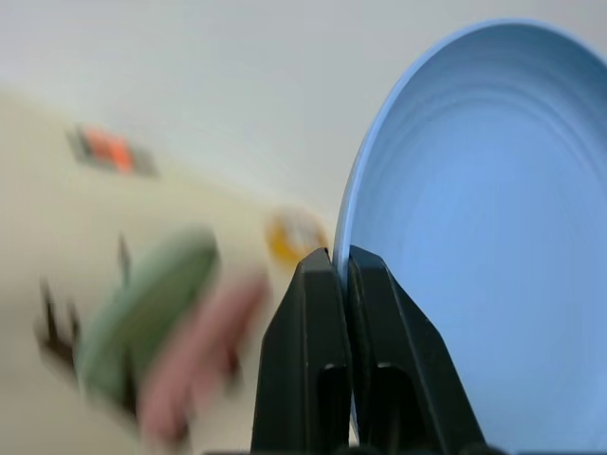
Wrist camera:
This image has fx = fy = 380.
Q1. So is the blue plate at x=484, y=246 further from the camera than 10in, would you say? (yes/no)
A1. no

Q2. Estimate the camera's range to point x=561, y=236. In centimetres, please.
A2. 16.2cm

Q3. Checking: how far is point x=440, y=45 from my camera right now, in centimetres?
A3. 11.5cm

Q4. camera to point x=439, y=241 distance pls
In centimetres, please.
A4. 13.3cm

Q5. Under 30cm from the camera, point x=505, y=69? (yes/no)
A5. yes

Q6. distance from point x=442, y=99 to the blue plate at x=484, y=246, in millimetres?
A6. 58mm

